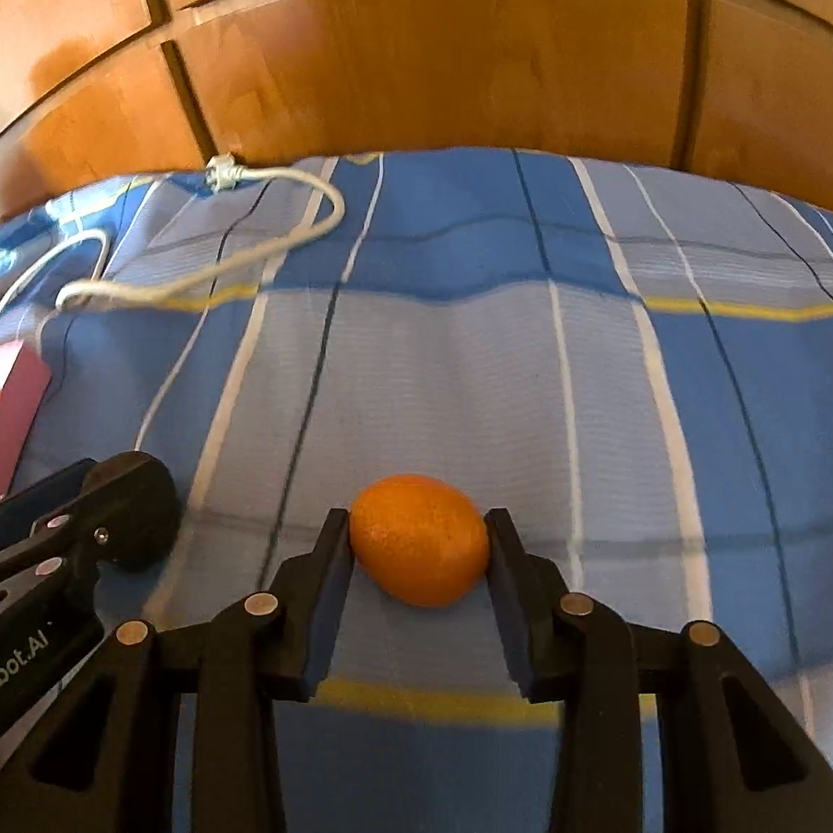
Q: I'm wondering whether the small orange at 420,537 is less wide than 3 inches. Return JSON.
A: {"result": true}
Q: How much distance separates the camera from the small orange at 420,537? In inches, please. Return JSON.
A: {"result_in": 3.8}
